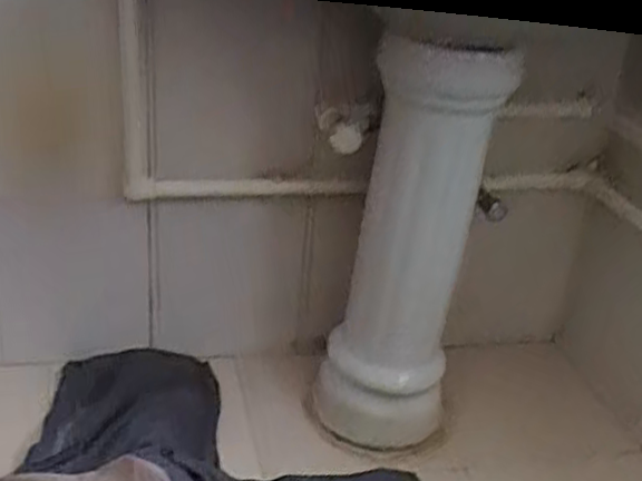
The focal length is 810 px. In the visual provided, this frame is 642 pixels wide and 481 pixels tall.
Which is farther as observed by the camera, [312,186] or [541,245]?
[541,245]

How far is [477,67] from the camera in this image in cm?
93.8

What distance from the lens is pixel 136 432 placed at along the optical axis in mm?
1181

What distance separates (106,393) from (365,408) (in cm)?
38.8

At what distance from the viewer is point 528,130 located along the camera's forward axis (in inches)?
51.82

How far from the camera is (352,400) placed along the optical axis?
4.152 feet

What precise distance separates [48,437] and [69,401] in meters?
0.056

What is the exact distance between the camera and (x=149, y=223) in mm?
1240

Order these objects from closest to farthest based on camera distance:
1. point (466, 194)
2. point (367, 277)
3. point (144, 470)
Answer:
point (144, 470) < point (466, 194) < point (367, 277)

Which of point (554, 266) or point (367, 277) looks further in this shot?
point (554, 266)

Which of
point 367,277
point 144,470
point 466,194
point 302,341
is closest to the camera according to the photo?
point 144,470

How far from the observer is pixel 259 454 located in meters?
1.284

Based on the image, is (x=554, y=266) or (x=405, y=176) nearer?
(x=405, y=176)

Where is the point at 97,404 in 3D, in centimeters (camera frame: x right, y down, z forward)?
(-31.9, 23.5, 115.2)

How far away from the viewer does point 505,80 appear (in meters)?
0.966

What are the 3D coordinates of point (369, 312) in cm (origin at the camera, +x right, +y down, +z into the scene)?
(7.2, 10.7, 121.1)

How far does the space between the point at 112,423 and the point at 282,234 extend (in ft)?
1.332

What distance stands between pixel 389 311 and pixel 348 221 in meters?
0.217

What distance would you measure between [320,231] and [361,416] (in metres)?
0.308

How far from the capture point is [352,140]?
1174 mm

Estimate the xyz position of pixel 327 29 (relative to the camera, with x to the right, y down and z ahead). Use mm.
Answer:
(8, -279, 1076)

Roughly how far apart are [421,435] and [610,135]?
1.862 ft

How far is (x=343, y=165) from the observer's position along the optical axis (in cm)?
124.9
